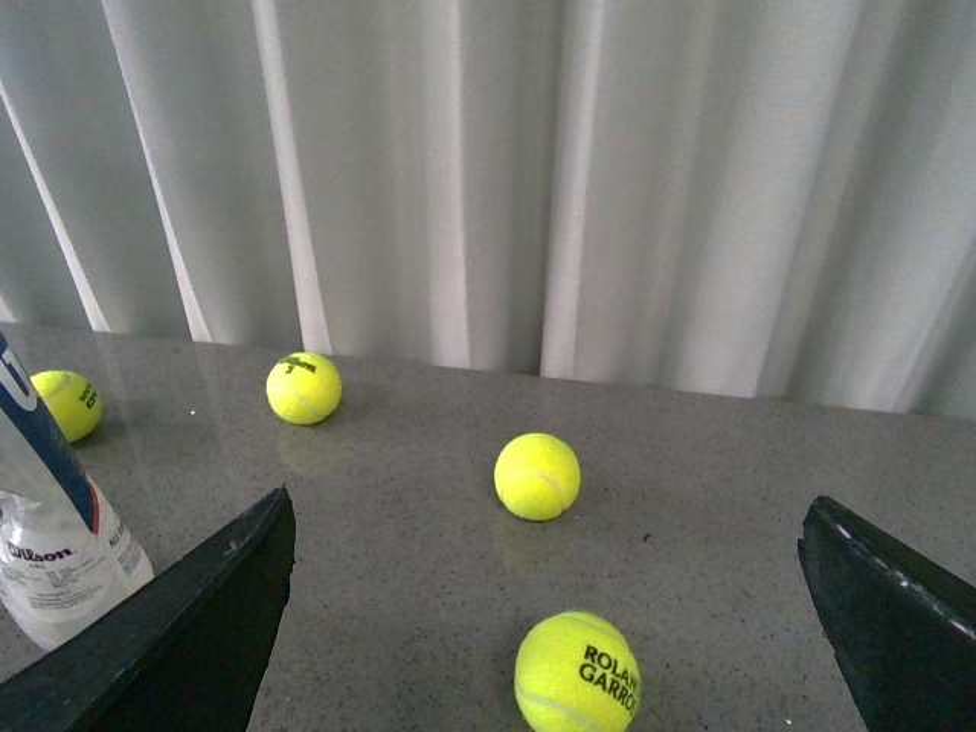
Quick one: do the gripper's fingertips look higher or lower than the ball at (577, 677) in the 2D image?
In the 2D image, the gripper's fingertips appear higher than the ball at (577, 677).
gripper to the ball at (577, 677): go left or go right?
That's right.
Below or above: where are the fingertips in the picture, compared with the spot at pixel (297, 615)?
In the picture, the fingertips are above the spot at pixel (297, 615).
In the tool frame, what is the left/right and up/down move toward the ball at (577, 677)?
Move 38mm to the right and 224mm down.
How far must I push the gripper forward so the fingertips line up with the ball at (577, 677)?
Estimated 117mm.
